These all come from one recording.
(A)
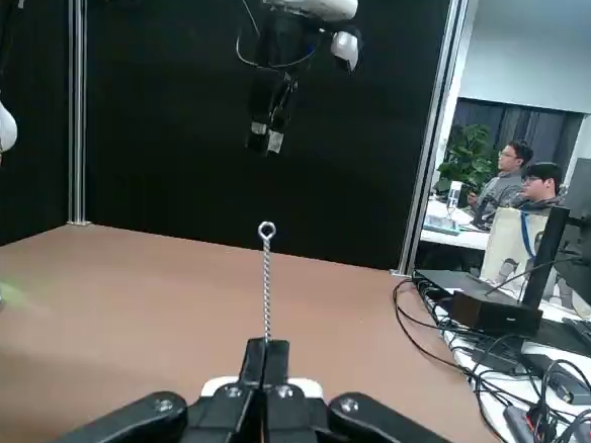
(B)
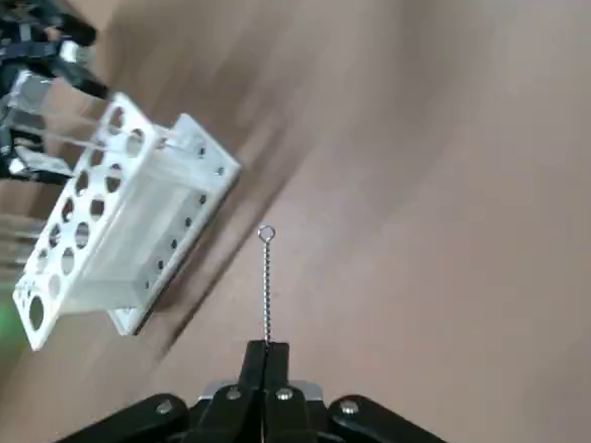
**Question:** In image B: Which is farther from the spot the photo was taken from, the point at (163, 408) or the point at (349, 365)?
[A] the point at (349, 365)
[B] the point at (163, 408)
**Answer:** A

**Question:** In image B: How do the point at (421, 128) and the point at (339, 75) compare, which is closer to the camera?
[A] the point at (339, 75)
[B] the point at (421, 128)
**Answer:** B

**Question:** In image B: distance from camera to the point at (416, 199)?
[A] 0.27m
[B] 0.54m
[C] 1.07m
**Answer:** A

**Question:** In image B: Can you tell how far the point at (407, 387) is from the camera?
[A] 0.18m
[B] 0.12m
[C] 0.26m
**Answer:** C

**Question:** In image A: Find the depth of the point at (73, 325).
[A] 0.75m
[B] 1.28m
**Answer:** A

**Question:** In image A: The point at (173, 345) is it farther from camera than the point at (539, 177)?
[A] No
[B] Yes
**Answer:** A

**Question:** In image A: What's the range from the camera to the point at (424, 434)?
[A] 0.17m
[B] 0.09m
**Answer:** B

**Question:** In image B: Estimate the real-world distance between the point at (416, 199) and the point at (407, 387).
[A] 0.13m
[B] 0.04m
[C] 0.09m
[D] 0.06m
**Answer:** A

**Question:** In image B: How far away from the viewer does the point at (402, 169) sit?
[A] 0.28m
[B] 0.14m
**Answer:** A

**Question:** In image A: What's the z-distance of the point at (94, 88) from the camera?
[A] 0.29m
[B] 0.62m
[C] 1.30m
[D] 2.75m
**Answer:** C

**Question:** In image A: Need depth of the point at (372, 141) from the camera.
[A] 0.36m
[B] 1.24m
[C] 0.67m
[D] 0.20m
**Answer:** B

